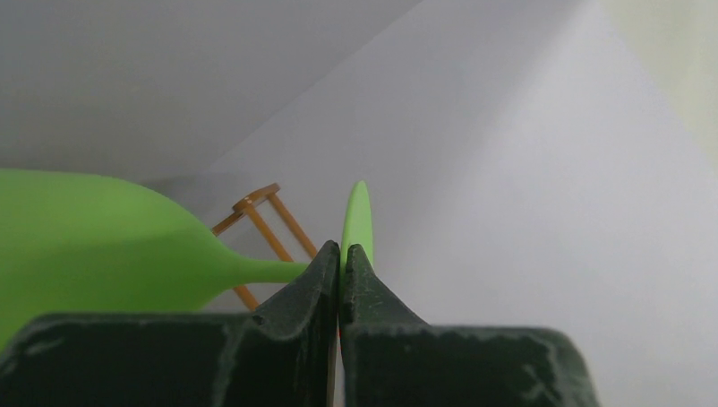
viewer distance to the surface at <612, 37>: 23.5 in.
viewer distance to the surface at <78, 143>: 16.7 in.
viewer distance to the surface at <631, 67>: 23.6 in.
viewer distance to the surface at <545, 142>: 24.8 in.
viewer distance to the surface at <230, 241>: 29.5 in.
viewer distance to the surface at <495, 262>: 26.2 in.
